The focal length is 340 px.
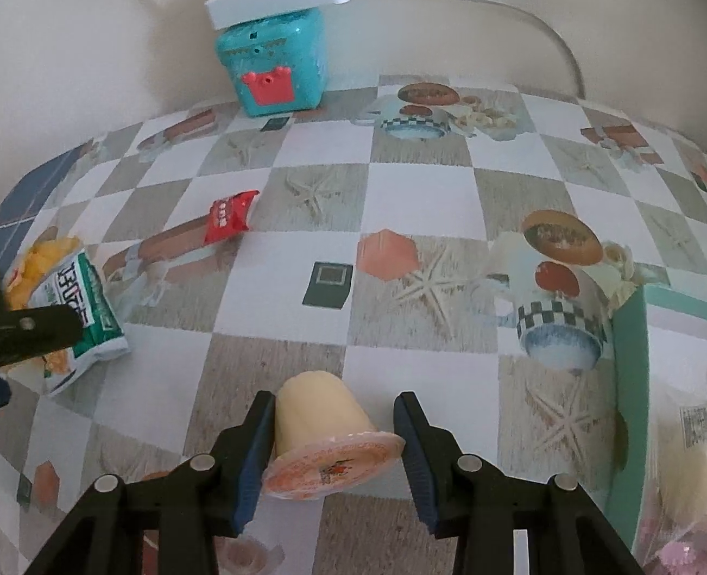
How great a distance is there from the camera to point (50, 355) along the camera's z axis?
12.2 centimetres

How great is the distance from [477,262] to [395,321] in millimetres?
52

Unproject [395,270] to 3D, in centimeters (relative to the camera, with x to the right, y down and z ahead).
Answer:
(2.0, -0.8, 15.9)

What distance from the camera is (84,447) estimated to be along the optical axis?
0.396 feet

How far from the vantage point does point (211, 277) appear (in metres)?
0.17

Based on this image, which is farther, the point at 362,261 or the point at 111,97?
the point at 111,97

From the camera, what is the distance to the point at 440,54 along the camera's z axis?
25.7 cm

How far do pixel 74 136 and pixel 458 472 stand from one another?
0.58 meters

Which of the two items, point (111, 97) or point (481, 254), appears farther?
point (111, 97)

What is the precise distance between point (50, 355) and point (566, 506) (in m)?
0.22

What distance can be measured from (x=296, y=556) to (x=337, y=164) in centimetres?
21.4

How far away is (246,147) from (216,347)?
0.17 m

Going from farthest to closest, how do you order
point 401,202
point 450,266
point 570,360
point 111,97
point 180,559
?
point 111,97
point 401,202
point 450,266
point 570,360
point 180,559

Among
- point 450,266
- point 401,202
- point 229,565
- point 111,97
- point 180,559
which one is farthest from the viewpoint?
point 111,97

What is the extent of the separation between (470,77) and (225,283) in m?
0.29

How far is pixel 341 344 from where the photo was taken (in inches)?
5.57

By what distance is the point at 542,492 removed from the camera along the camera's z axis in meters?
0.06

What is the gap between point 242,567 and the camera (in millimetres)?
92

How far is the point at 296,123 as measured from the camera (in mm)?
246

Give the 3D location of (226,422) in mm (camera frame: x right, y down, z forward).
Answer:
(-54, 57, 127)

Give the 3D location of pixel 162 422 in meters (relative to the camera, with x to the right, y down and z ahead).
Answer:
(-0.089, 0.062, 0.128)

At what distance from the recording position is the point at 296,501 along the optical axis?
10.8 cm

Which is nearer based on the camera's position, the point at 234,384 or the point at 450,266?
the point at 234,384
